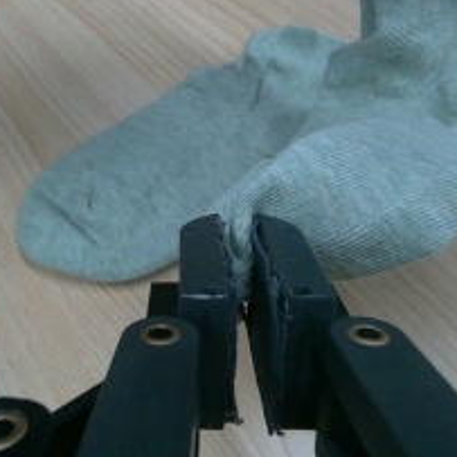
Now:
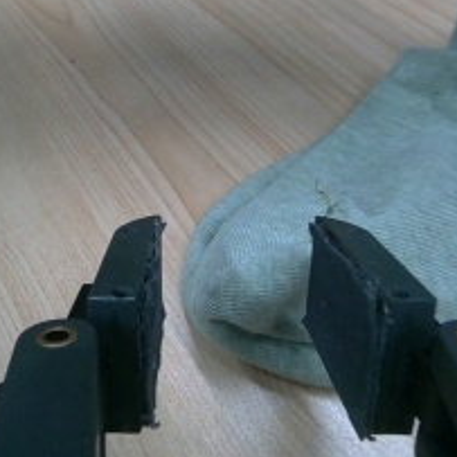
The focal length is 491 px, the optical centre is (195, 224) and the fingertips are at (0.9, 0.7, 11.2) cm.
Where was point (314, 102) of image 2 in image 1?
[145, 82]
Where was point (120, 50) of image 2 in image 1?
[1, 45]
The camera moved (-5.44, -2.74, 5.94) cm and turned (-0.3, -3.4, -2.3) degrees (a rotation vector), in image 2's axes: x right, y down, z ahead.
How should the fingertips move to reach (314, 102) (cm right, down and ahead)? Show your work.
Same point in image 1: (145, 82)
Lens distortion: small
Without the rotation = (145, 82) rotated by (0.3, 3.4, 2.3) degrees = (180, 78)
Shift in x = 180 - 314 = -134 px
Pixels from centre = 180 - 195 = -15 px
Depth = (focal length * move right - pixels from centre * move ahead) / shift = (491 * (-5.44) - (-15) * 5.94) / (-134) = (-2671.04 - (-89.1)) / (-134) = -2581.94 / (-134) = 19.3 cm
Right of the camera = (x - centre x) * depth / focal length = (314 - 195) * 19.3 / 491 = 4.7 cm
Down from the camera = (y - centre y) * depth / focal length = (102 - 224) * 19.3 / 491 = -4.8 cm
Offset = (right, down, depth) - fingertips = (4.7, -4.8, 19.3) - (0.9, 0.7, 11.2) = (3.8, -5.5, 8.1) cm
Would the fingertips close on that exact spot? no
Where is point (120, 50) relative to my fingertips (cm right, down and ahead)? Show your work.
Same point in image 1: (1, 45)
Lens distortion: small
Without the rotation = (1, 45) rotated by (0.3, 3.4, 2.3) degrees = (41, 39)
Shift in x = 41 - 120 = -79 px
Pixels from centre = 41 - 195 = -154 px
Depth = (focal length * move right - pixels from centre * move ahead) / shift = (491 * (-5.44) - (-154) * 5.94) / (-79) = (-2671.04 - (-914.76)) / (-79) = -1756.28 / (-79) = 22.2 cm
Right of the camera = (x - centre x) * depth / focal length = (120 - 195) * 22.2 / 491 = -3.4 cm
Down from the camera = (y - centre y) * depth / focal length = (50 - 224) * 22.2 / 491 = -7.9 cm
Offset = (right, down, depth) - fingertips = (-3.4, -7.9, 22.2) - (0.9, 0.7, 11.2) = (-4.3, -8.6, 11.0) cm
Would the fingertips close on that exact spot? no
